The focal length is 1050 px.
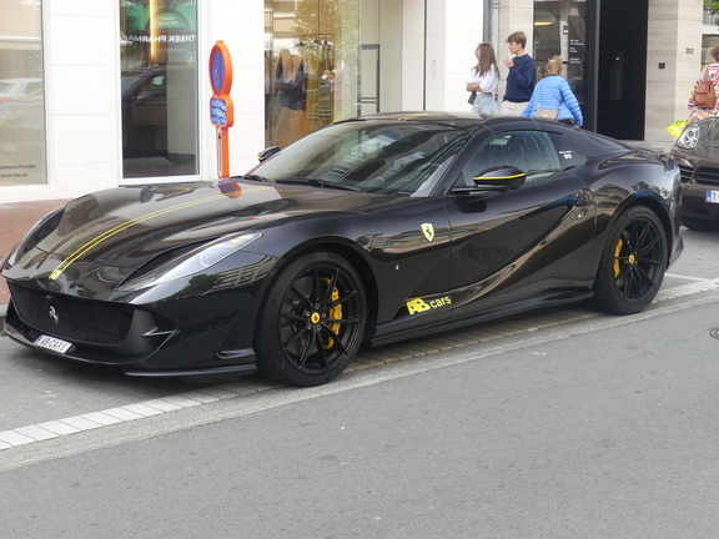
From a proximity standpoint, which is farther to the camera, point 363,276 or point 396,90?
point 396,90

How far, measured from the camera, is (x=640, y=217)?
7.08 m

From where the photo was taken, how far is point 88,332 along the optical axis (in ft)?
16.7

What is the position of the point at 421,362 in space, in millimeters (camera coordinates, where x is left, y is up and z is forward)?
(-350, -526, 5939)

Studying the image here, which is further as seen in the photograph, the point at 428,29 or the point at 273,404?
the point at 428,29

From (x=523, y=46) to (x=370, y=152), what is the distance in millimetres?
7075

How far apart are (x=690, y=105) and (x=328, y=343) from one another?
958cm

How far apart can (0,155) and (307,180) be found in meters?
7.09

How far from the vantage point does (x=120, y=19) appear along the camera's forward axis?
12.9 m

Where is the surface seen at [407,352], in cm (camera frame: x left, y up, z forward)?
(-28, -49, 615)

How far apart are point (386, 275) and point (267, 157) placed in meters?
2.07

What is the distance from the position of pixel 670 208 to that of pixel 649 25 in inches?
554

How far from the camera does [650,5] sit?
66.5ft

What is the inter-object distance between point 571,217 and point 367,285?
5.54 feet

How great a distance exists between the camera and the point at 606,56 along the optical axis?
69.5 ft

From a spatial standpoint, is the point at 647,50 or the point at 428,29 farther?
the point at 647,50

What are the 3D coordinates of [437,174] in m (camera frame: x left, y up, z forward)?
(-0.45, 0.55, 6.04)

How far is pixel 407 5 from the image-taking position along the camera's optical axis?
1636 cm

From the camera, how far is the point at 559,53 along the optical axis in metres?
19.0

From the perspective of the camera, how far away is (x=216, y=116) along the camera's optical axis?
32.8 feet

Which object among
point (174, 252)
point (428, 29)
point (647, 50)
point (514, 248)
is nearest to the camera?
point (174, 252)

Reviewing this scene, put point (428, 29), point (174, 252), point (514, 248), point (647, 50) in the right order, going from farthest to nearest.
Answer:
point (647, 50) → point (428, 29) → point (514, 248) → point (174, 252)

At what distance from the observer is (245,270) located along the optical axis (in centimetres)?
500
